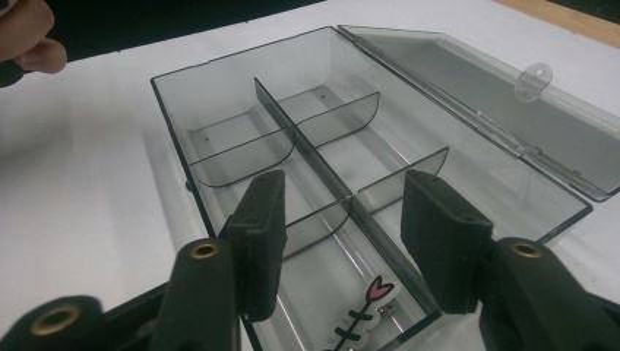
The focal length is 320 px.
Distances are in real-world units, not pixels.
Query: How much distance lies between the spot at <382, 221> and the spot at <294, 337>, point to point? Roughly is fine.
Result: about 7 cm
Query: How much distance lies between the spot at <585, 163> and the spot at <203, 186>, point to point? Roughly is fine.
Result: about 23 cm
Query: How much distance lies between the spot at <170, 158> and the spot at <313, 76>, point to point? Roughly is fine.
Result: about 12 cm
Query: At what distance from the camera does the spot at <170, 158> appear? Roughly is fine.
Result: about 21 cm
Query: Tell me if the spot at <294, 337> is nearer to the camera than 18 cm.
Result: yes
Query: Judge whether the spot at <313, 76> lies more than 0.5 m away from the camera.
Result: no
